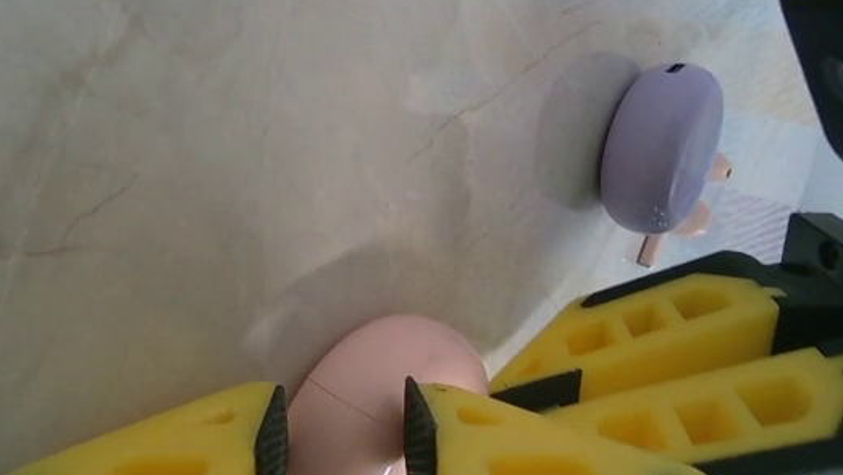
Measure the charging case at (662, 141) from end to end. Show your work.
Physical size: about 4.7 cm
Opposite edges: (633, 229), (688, 64)
Apparent size = sqrt((688 - 633)^2 + (229 - 64)^2) = 174 px
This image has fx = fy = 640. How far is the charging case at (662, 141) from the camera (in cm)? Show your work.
Depth = focal length * physical size / apparent size = 640 * 4.7 / 174 = 17.3 cm
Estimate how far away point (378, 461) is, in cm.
9.7
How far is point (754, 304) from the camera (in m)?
0.122
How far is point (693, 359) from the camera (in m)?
0.123
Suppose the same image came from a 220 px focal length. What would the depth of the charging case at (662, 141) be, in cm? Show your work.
Depth = focal length * physical size / apparent size = 220 * 4.7 / 174 = 5.9 cm
